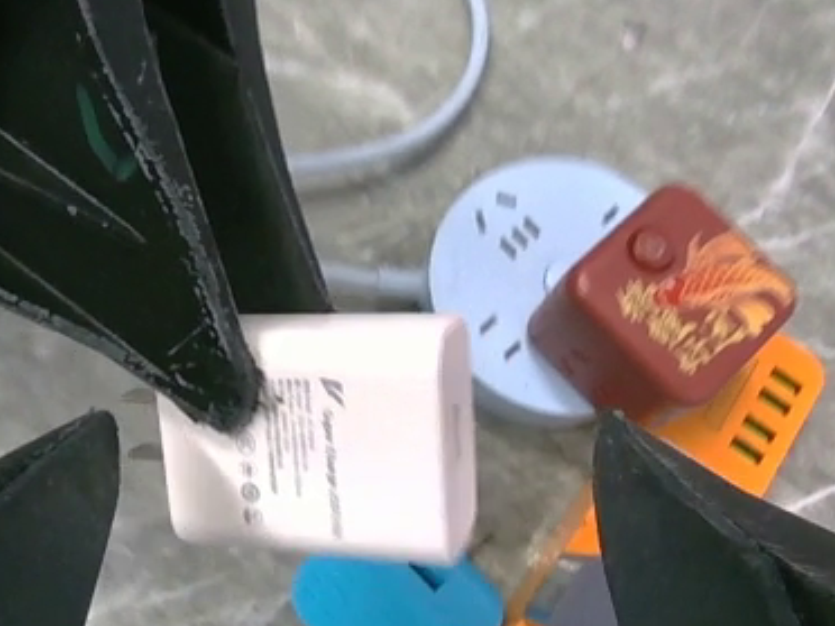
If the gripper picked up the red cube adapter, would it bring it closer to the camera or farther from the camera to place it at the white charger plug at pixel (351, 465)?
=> Closer.
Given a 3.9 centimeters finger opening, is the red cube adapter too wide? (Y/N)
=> Y.
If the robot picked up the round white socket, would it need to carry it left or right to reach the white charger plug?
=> Left.
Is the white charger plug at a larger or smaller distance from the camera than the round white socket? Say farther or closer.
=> Closer.
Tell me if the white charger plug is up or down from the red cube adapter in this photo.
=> Down.
